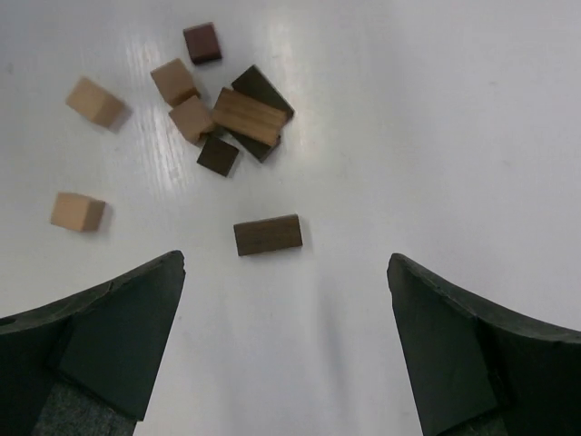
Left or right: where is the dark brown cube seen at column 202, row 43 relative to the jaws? left
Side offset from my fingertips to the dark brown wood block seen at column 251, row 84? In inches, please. 1.7 in to the left
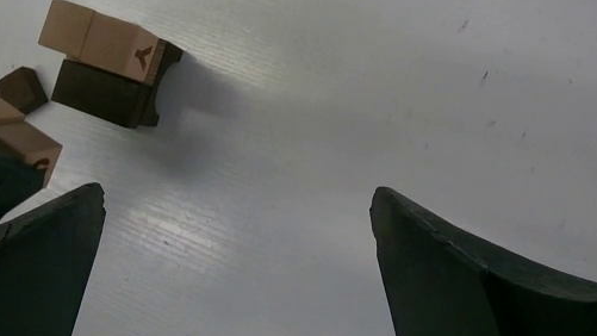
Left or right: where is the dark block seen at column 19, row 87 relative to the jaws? left
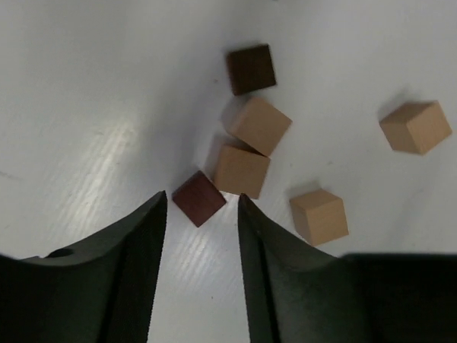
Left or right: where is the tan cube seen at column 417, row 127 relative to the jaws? right
